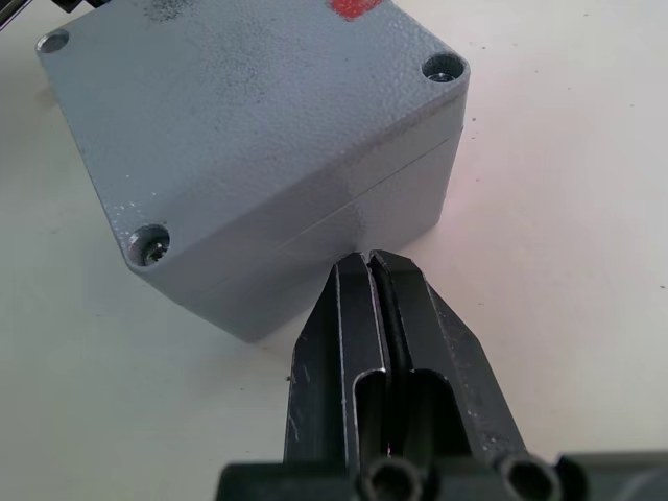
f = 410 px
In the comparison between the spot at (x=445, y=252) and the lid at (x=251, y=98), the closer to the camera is the lid at (x=251, y=98).
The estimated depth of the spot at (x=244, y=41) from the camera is 3.4 inches.
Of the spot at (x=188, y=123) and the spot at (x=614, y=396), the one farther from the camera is the spot at (x=614, y=396).
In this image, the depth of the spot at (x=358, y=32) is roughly 3.2 inches.
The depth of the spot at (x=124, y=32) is 3.7 inches.
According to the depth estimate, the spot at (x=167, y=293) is 2.9 inches from the camera.
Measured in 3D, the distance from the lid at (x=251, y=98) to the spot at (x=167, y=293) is 1.6 inches.
